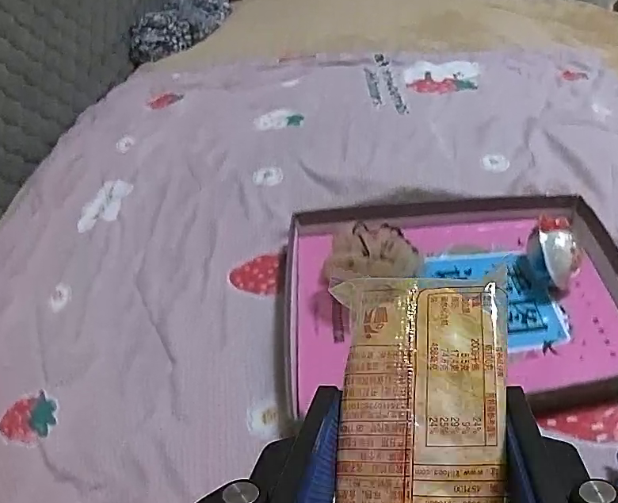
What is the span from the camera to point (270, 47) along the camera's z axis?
1.013 m

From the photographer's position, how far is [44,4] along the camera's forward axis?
0.777 metres

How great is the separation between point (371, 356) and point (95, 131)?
2.465 feet

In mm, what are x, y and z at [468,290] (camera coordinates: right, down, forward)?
(40, 10, 117)

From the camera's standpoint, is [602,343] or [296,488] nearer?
[296,488]

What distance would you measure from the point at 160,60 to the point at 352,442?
3.779ft

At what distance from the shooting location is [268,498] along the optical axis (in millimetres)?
79

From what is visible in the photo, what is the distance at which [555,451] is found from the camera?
82mm

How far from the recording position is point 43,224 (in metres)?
0.555

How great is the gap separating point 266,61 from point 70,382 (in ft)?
2.330

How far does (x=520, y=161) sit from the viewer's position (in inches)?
21.44

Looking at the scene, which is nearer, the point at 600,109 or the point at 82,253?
the point at 82,253

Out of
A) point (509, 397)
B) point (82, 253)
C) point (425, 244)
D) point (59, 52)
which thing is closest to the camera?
point (509, 397)

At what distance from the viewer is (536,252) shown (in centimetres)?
39.2

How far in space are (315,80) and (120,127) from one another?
1.080ft

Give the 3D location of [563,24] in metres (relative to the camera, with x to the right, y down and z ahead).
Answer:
(0.651, -0.629, 1.090)

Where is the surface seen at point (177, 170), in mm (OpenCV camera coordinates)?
(-172, -102, 609)

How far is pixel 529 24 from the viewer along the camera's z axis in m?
1.086

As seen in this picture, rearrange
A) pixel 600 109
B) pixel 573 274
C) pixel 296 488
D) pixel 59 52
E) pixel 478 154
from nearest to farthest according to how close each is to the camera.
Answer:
pixel 296 488 → pixel 573 274 → pixel 478 154 → pixel 600 109 → pixel 59 52

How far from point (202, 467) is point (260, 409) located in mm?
64

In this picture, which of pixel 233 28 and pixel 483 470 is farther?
pixel 233 28

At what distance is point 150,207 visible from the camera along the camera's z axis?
0.559 metres

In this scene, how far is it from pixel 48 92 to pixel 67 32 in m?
0.160
